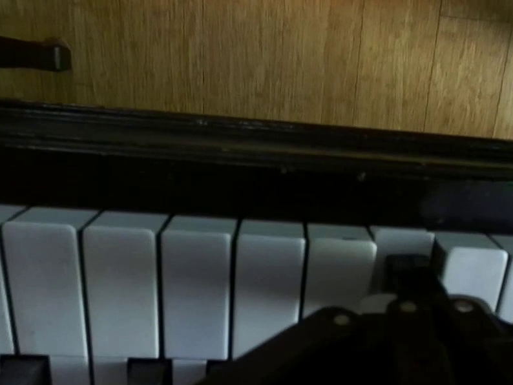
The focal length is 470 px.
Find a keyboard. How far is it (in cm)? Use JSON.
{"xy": [95, 289], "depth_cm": 15.1}
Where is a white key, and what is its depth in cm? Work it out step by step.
Location: (271, 239)
Edges: (235, 288), (300, 293)
Apparent size = √((300 − 235)² + (293 − 288)²) = 65 px
Real size ≈ 2.2 cm
Distance = focal length × real size / apparent size = 470 × 2.2 / 65 = 15.9 cm
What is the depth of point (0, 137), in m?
0.151
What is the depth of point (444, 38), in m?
0.821
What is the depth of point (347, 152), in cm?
17.2
